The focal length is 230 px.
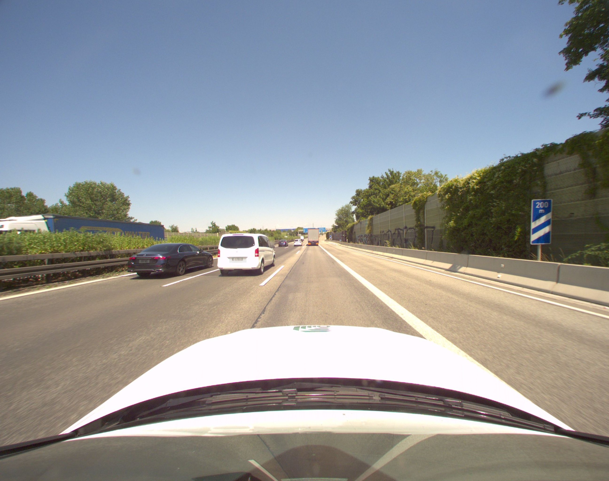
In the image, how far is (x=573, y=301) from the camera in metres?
5.25

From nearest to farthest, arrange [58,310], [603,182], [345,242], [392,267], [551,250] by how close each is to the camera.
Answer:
[58,310] < [603,182] < [551,250] < [392,267] < [345,242]

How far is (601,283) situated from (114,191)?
5940 cm

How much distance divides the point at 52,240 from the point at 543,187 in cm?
1869

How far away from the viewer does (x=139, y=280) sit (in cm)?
919

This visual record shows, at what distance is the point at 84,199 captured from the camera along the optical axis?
39.6 meters

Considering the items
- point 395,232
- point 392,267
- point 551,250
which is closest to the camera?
point 551,250

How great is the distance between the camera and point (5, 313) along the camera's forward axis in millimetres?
5058

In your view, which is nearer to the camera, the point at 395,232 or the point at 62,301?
the point at 62,301

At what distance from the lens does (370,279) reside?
8.57 metres

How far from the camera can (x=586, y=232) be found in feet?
23.6

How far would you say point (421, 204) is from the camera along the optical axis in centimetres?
1740

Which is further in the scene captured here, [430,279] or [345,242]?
[345,242]

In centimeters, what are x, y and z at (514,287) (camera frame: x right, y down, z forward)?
(614, 144, 680)

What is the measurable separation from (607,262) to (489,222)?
4.60m

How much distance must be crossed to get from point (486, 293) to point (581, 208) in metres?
4.78

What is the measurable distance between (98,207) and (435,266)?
55.2 meters

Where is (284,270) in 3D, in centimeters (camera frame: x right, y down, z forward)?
(-121, 156, 1130)

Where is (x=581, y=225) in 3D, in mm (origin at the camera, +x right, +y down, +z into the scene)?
(8776, -440, 7330)

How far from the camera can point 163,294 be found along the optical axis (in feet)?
21.6

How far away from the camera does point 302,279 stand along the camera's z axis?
8.88 m

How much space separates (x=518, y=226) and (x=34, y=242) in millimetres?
18329
